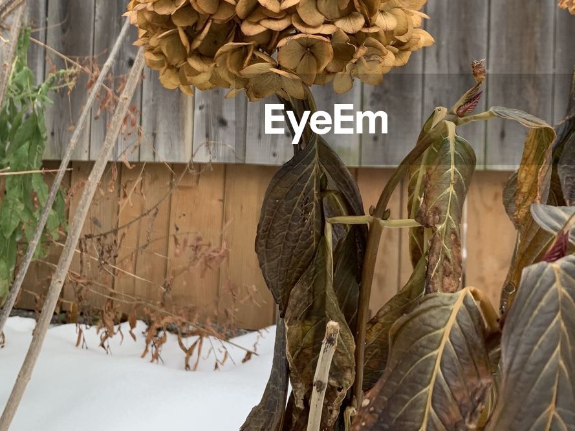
the plant stem at (374, 249) distance to camera: 767 mm
the curled dry leaf at (440, 206) distance to camera: 708 mm
which farther the spot at (198, 24) or the spot at (517, 415): the spot at (198, 24)
the spot at (240, 26) z-depth: 750 mm
lens-to-spot at (165, 3) distance: 744 mm
est. distance the plant stem at (374, 249) to the curled dry leaf at (440, 206): 79 mm
